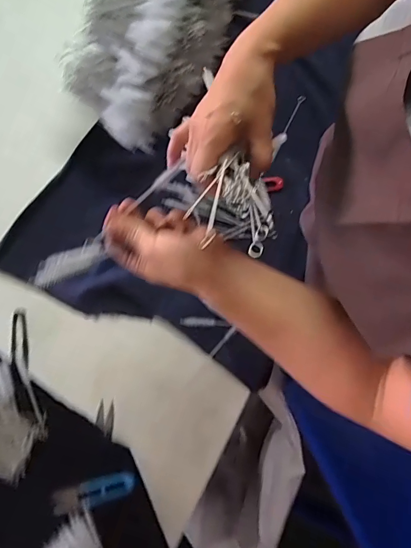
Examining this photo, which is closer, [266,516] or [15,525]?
[15,525]

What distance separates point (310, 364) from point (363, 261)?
120 mm

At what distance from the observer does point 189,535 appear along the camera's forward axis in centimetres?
87.5

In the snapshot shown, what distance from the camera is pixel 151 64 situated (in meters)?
0.522

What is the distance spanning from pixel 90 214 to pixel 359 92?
56.0 centimetres

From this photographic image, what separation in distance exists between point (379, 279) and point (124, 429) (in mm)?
535

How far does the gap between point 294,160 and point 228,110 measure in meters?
0.417

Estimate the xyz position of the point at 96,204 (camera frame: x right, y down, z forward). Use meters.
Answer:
(-0.191, -0.136, 0.719)

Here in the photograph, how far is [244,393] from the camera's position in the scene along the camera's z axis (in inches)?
26.68

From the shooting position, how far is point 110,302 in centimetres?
69.9

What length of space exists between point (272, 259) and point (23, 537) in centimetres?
53.8

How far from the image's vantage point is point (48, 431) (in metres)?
0.712

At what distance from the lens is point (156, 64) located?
522 mm

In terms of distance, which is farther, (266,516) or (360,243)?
(266,516)

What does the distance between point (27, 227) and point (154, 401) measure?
0.353 meters

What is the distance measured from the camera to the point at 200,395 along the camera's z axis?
27.23 inches

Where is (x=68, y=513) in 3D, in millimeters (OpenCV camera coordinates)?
(-184, 308, 702)

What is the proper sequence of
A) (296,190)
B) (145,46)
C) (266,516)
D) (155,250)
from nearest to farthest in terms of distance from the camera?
1. (155,250)
2. (145,46)
3. (296,190)
4. (266,516)

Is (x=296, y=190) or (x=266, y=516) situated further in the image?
(x=266, y=516)

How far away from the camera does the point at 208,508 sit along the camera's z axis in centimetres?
91.1

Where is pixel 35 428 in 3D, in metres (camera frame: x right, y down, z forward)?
(-0.244, 0.202, 0.706)

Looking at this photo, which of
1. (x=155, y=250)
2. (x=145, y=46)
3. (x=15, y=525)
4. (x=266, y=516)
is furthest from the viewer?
(x=266, y=516)

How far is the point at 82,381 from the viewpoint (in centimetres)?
71.5
